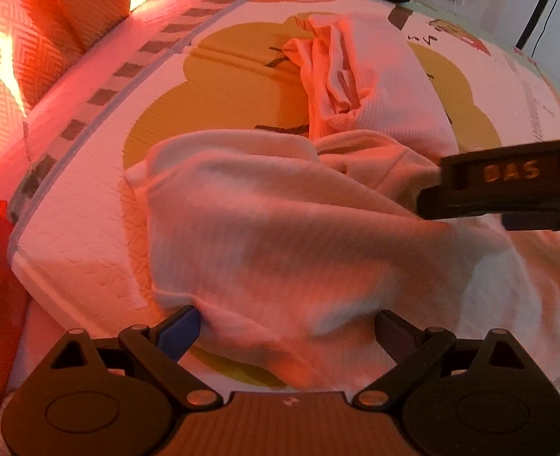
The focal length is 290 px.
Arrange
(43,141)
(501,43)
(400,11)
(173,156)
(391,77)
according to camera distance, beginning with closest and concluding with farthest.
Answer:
(173,156), (391,77), (43,141), (400,11), (501,43)

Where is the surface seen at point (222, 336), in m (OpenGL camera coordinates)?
(-0.028, -0.052, -0.134)

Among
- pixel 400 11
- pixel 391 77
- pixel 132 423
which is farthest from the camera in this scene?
pixel 400 11

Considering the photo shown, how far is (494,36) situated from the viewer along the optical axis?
456 mm

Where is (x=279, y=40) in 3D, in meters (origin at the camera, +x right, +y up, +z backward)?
(-0.002, 0.223, -0.299)

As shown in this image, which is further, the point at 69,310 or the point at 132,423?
the point at 69,310

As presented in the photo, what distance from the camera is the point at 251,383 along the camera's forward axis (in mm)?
163

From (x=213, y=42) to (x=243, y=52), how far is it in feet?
0.153

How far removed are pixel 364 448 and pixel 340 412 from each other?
12mm

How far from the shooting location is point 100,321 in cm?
17.1

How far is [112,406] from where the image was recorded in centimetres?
5.0

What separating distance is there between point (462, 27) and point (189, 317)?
71.4 centimetres

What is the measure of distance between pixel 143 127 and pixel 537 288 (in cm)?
40.1

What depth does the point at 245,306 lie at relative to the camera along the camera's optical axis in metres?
0.137

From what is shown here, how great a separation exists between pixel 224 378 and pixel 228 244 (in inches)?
3.53

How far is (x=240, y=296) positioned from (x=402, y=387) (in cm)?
9.1

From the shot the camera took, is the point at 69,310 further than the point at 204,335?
Yes

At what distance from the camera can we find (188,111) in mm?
249

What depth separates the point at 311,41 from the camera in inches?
10.28

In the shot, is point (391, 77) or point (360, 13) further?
point (360, 13)

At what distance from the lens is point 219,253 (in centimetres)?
13.4

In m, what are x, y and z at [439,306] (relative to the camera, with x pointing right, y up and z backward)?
(0.096, -0.046, -0.154)

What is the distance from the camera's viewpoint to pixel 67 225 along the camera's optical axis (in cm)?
19.7
